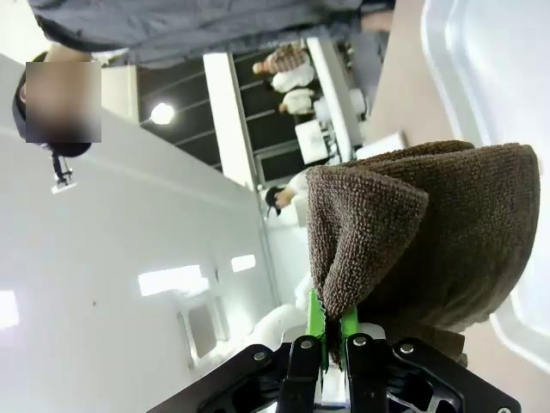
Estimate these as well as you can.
Between the point at (161, 279) and the point at (225, 115), the one that comes first in depth is the point at (161, 279).
Along the camera's viewing axis, the point at (186, 106) is 527cm out.
From the lens, the point at (442, 313) is about 12cm away.
In this image, the depth of the point at (173, 88) is roughly 528cm.
The estimated depth of the point at (222, 151) from the camera is 523cm.
Looking through the camera, the point at (106, 351) is about 170cm away.
